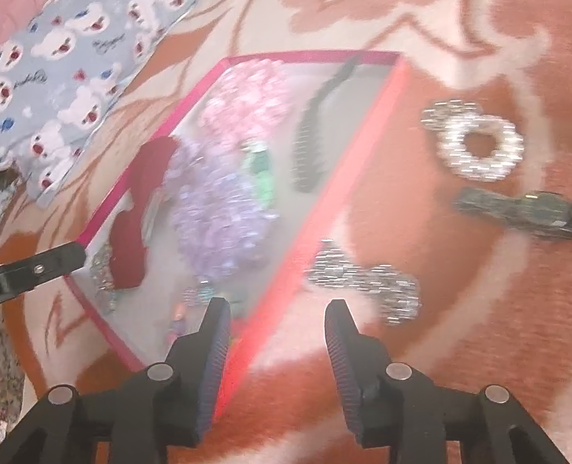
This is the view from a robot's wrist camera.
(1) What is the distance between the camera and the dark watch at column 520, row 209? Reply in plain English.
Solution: It's about 156 mm away.
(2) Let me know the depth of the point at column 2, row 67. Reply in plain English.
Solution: Estimated at 357 mm.
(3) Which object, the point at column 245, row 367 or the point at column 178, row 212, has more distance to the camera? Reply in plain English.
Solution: The point at column 178, row 212 is more distant.
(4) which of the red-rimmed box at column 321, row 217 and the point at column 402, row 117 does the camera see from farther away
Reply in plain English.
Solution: My answer is the point at column 402, row 117.
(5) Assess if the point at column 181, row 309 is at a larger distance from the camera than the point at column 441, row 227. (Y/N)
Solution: Y
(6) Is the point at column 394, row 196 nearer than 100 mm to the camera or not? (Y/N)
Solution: N
